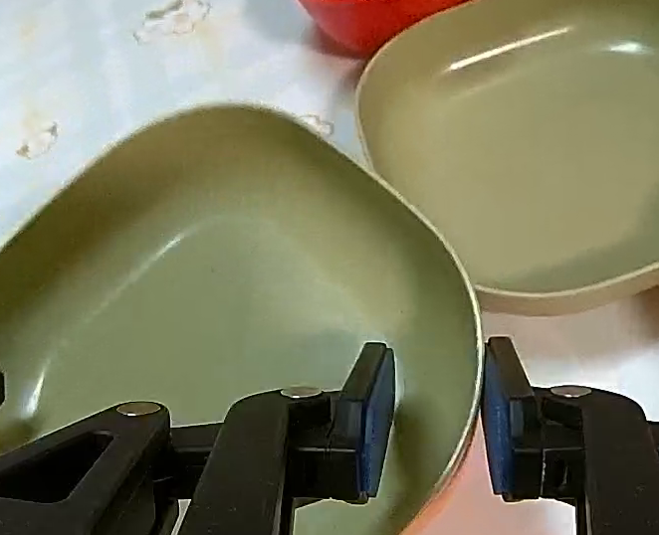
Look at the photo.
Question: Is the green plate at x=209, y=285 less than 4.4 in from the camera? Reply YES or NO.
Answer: NO

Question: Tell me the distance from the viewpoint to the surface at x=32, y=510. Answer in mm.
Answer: The surface at x=32, y=510 sits about 69 mm away.

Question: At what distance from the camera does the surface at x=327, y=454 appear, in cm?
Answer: That's 9.6 cm.

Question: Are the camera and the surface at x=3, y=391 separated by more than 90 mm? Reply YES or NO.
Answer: YES

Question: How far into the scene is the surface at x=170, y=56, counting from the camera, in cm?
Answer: Roughly 38.3 cm from the viewpoint.

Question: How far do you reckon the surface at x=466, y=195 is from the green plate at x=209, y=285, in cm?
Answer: Close to 11.2 cm.

